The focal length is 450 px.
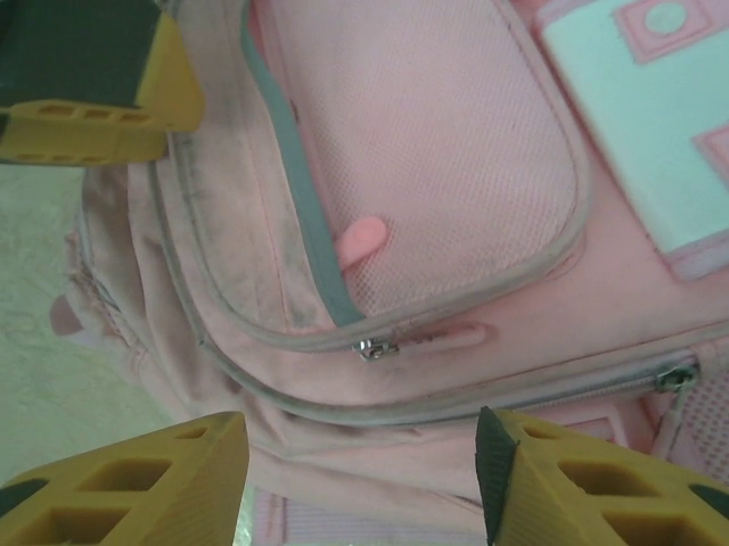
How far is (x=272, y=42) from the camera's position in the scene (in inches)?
8.25

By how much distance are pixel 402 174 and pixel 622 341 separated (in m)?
0.093

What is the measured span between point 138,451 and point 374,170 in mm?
129

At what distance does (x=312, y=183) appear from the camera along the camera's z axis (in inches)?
6.84

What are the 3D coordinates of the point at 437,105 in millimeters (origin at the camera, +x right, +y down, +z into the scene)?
(30, -64, 173)

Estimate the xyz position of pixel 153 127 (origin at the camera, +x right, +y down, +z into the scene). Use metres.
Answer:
(-0.079, -0.054, 0.169)

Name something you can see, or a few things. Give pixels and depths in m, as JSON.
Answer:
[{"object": "white trim panel", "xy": [638, 102], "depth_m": 0.151}]

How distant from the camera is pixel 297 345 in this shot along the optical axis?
160 mm

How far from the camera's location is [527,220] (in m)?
0.149

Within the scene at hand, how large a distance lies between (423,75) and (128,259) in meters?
0.163

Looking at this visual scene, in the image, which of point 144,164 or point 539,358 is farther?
point 144,164

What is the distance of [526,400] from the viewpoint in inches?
5.67

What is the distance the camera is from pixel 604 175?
15.4 centimetres

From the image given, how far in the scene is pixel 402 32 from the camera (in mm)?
190

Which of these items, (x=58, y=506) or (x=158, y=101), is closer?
(x=58, y=506)

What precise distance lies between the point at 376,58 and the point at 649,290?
0.137m

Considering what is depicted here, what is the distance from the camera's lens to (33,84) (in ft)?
0.418
